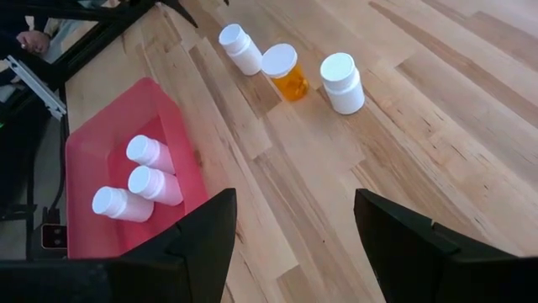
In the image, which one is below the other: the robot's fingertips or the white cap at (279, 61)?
The robot's fingertips.
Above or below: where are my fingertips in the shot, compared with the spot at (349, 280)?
Above.
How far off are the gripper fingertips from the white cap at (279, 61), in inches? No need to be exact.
Around 10 in.
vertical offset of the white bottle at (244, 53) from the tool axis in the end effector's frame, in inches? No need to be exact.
Up by 2 in.
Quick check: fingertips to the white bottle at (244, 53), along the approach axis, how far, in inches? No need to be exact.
Around 12 in.
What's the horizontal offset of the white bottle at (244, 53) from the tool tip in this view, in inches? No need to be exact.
Left by 2 in.
